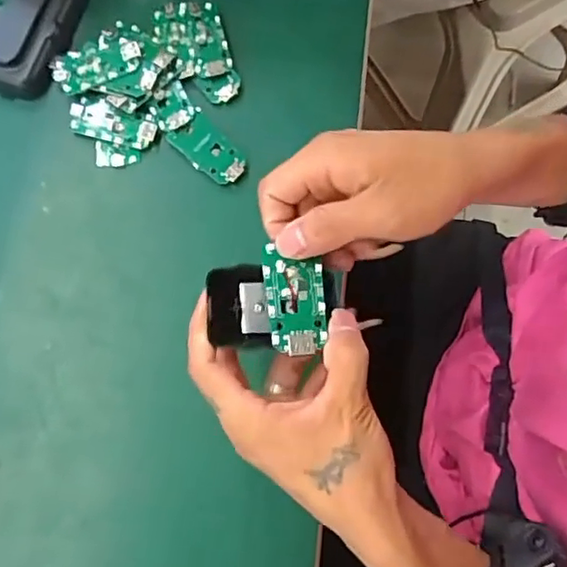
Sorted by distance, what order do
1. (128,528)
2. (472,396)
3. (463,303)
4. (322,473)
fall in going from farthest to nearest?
1. (463,303)
2. (472,396)
3. (128,528)
4. (322,473)

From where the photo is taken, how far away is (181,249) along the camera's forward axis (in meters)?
0.435

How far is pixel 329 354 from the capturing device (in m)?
0.293

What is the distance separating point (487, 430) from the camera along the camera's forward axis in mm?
493

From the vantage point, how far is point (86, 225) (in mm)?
438

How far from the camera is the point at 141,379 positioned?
416mm

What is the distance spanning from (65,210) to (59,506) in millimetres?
211

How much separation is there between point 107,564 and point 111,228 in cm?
23.4

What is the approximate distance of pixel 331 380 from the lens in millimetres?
289

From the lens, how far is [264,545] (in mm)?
415

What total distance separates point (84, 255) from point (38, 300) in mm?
46

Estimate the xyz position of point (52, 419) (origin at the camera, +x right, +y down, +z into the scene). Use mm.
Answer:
(-159, 93, 402)

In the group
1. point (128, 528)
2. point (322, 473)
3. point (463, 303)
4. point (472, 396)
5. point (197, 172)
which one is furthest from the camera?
point (463, 303)

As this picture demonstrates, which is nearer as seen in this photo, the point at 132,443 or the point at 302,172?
the point at 302,172

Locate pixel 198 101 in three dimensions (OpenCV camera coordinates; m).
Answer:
(-0.066, -0.141, 0.458)

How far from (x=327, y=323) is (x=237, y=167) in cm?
18.7

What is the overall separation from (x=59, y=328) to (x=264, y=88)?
245 mm

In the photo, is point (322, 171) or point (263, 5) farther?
point (263, 5)

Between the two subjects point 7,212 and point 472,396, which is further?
point 472,396

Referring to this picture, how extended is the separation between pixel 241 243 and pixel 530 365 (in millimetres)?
227

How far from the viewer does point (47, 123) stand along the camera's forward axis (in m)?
0.452

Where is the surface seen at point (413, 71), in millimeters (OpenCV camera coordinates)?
(283, -461, 1273)

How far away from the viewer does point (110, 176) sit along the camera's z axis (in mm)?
445
